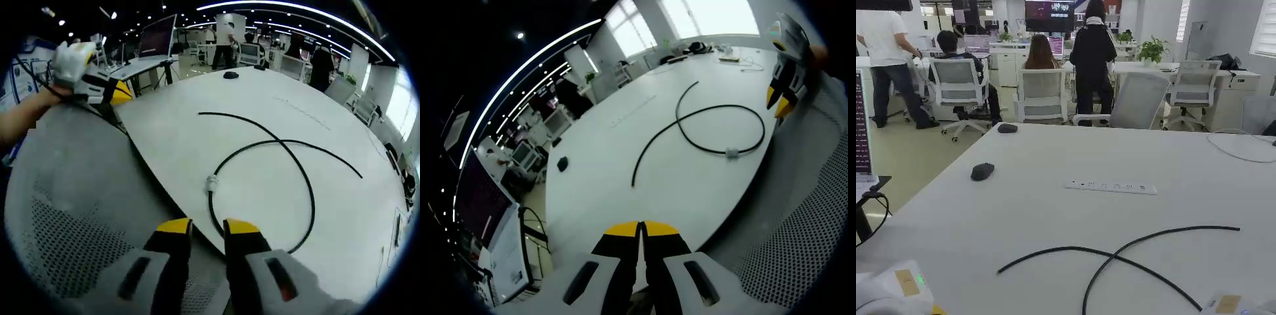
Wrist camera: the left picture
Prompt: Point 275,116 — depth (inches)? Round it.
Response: 17in

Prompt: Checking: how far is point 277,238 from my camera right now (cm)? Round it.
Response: 19cm

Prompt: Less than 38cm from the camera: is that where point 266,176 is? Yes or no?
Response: Yes

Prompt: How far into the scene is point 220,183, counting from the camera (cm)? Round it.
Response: 27cm

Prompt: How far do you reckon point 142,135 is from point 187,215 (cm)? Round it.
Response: 29cm

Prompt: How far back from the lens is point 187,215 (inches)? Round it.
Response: 9in

